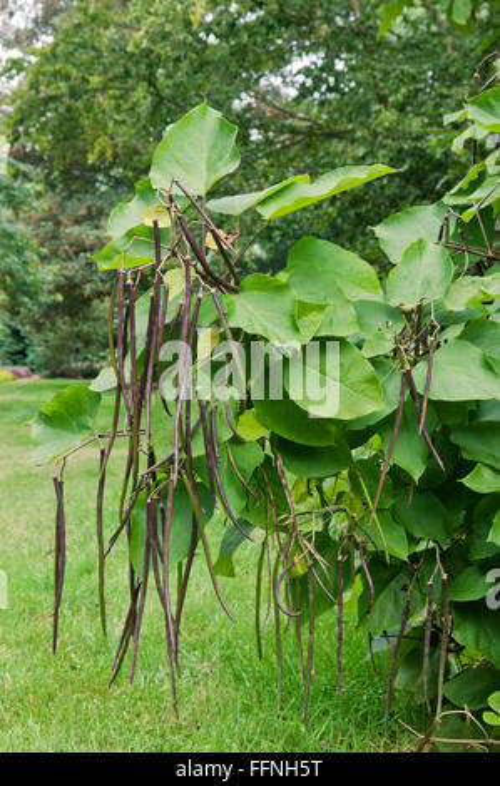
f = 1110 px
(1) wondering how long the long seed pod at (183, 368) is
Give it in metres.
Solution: 0.30 m
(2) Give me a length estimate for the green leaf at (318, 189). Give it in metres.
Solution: 0.21 m
